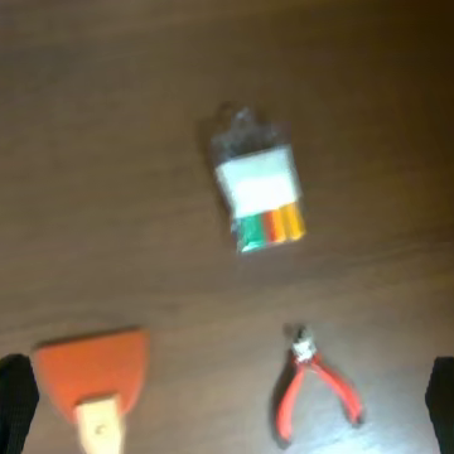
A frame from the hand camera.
distance, fingertips to the pliers (inches) ... 12
the unpacked orange spatula forward offset from the fingertips along the gripper's pointing direction (inches) ... 8
lateral move to align with the unpacked orange spatula (inches; positive means right) ... -5
